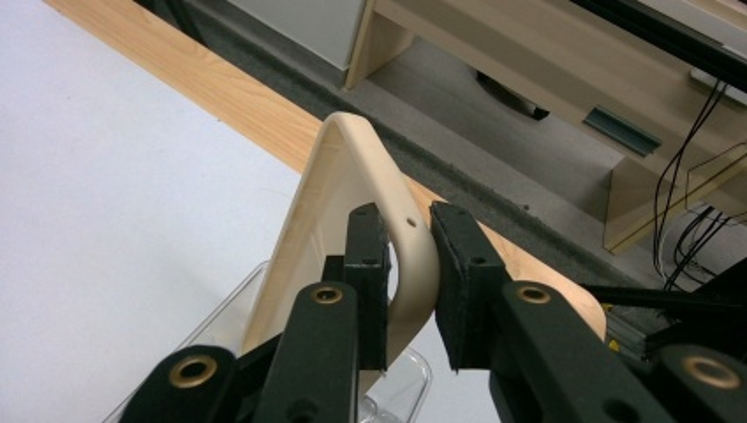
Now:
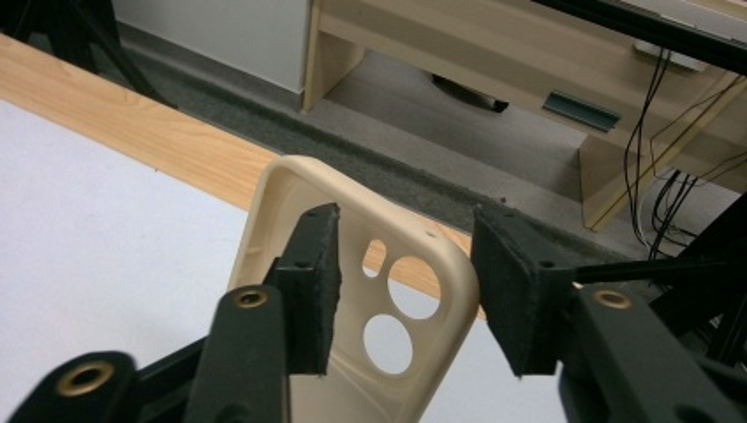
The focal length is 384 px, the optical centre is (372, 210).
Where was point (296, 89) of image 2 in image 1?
[341, 65]
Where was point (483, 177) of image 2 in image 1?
[510, 181]
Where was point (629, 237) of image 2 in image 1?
[648, 265]
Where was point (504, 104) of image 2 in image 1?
[544, 113]
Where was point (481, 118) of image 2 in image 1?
[519, 123]
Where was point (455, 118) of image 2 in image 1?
[492, 119]
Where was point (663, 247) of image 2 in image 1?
[680, 281]
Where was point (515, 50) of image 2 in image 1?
[565, 59]
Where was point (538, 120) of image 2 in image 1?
[576, 134]
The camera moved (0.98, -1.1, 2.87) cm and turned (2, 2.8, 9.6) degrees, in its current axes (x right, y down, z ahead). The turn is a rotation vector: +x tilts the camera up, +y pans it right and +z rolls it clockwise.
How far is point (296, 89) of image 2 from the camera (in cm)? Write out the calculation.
Same point in image 1: (341, 65)
Lens distortion: small
Corrected for the turn = (341, 65) rotated by (-2, -2.8, -9.6) degrees = (300, 88)
Shift in x = 300 - 296 = 4 px, too small to triangulate
Estimated depth ~ 146.2 cm
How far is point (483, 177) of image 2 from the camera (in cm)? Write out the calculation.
Same point in image 1: (510, 181)
Lens distortion: small
Corrected for the turn = (510, 181) rotated by (-2, -2.8, -9.6) degrees = (483, 174)
Shift in y = 174 - 177 = -3 px, too small to triangulate
Estimated depth ~ 150.1 cm
